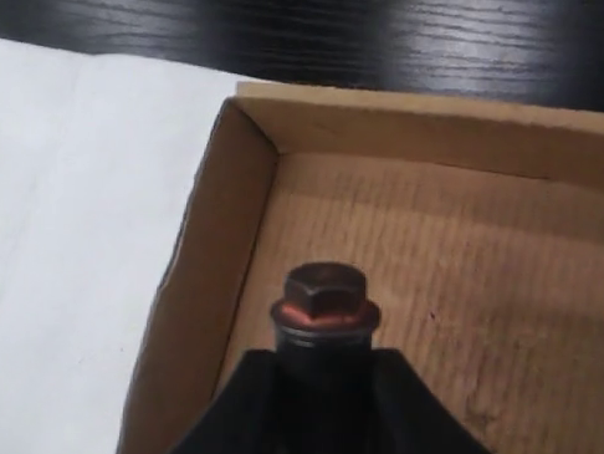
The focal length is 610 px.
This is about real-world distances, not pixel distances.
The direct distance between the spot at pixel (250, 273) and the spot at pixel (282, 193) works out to 3.3 centimeters.
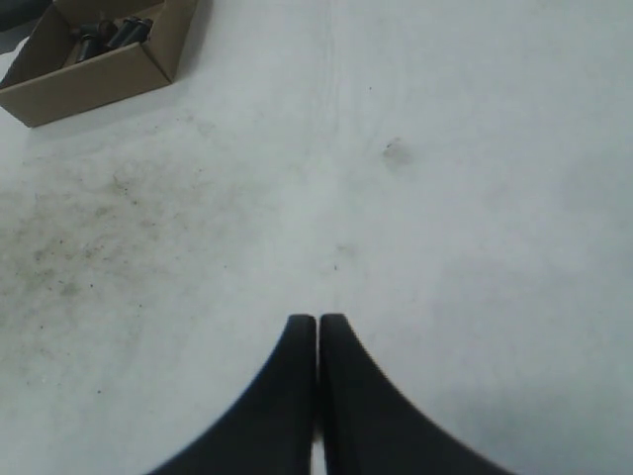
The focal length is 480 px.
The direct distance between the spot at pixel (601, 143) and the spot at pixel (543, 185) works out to 3.3 centimeters.
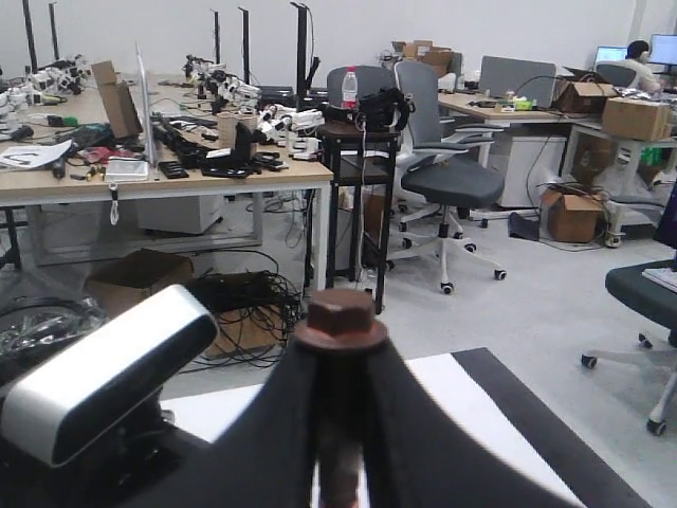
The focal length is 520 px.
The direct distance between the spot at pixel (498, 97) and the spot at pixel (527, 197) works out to 74.6 centimeters.
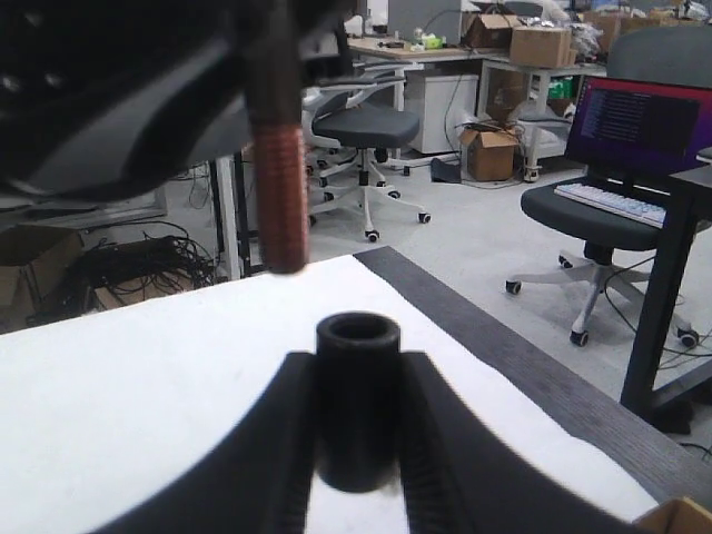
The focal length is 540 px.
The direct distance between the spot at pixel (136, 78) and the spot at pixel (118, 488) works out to 43.1 centimeters.
